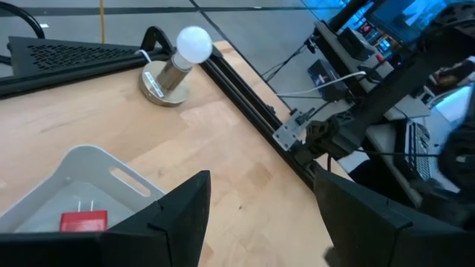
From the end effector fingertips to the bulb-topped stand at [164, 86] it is 0.39 metres.
